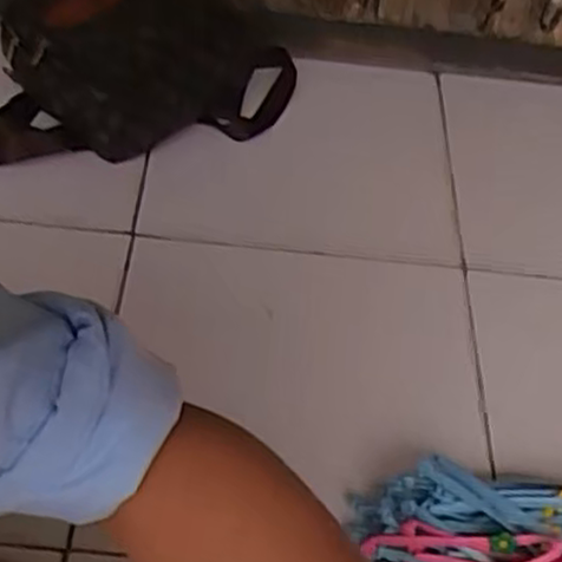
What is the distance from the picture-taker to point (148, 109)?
1.025 metres

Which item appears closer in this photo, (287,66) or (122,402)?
(122,402)

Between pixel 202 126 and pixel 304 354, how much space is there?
0.329 m

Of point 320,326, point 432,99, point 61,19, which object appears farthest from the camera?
point 432,99

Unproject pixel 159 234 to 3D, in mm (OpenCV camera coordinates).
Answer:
(-142, -54, 985)

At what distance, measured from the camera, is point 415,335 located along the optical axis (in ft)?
3.043

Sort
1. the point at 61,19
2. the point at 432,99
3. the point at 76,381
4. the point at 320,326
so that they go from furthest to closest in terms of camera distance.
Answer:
the point at 432,99 > the point at 61,19 > the point at 320,326 > the point at 76,381

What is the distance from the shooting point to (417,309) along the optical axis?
37.29 inches

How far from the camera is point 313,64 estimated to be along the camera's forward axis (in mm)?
1147

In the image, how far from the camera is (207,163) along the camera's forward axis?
1044mm

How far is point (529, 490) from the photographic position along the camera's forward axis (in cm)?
74.9

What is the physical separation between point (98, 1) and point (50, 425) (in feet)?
2.827

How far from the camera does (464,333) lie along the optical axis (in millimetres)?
932

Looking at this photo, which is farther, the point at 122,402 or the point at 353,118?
the point at 353,118

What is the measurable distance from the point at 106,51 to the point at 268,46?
268 mm

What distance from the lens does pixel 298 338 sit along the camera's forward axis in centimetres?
92.4

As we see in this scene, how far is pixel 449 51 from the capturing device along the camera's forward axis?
1204 mm

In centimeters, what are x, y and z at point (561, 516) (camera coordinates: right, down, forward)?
(24.2, 20.4, 73.0)

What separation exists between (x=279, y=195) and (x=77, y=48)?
0.291m

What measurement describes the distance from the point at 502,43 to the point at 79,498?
1.066m

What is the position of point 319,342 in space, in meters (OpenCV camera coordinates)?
(0.042, 0.068, 0.926)

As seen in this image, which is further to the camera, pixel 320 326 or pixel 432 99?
pixel 432 99

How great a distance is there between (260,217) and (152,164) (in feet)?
0.492
